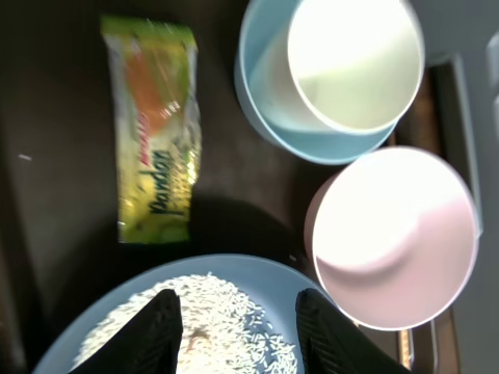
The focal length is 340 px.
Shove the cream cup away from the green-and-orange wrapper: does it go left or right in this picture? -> right
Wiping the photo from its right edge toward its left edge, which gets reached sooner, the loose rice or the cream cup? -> the cream cup
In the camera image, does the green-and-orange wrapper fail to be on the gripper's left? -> no
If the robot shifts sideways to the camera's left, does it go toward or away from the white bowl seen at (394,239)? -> away from
